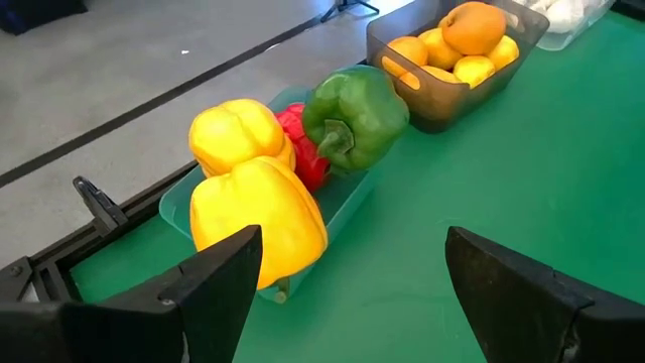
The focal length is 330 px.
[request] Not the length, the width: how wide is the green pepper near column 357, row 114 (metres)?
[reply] Probably around 0.073m.
